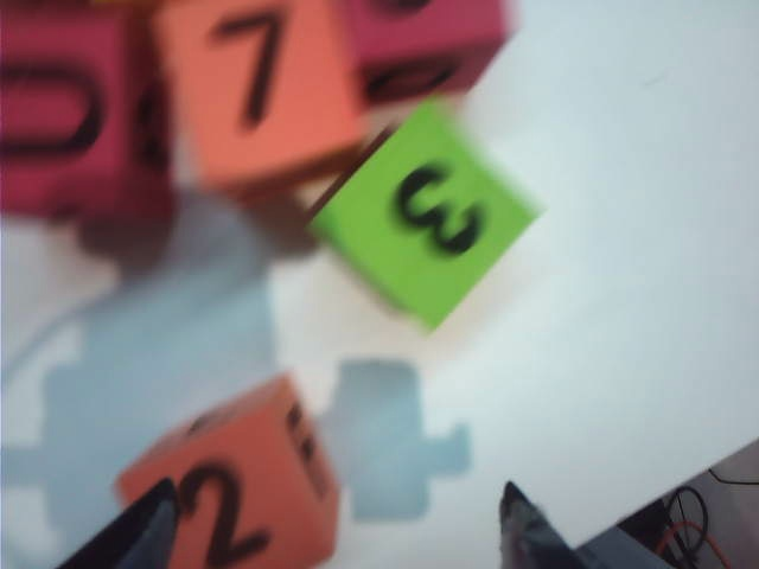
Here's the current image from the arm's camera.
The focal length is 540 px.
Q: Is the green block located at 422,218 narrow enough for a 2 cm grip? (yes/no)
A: No
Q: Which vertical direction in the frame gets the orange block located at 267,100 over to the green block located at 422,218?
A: Down
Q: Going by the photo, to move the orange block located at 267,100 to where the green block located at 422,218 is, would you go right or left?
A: Right
